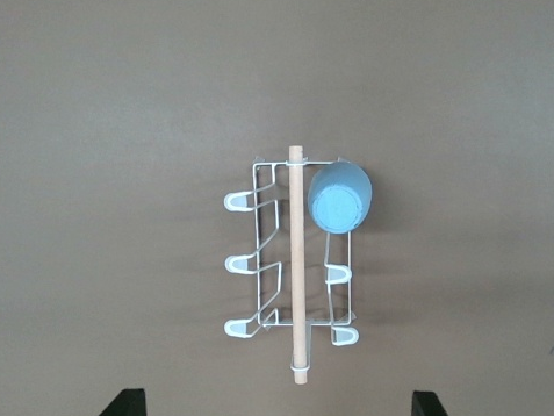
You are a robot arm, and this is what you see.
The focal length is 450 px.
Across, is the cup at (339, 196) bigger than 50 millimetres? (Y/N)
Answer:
Y
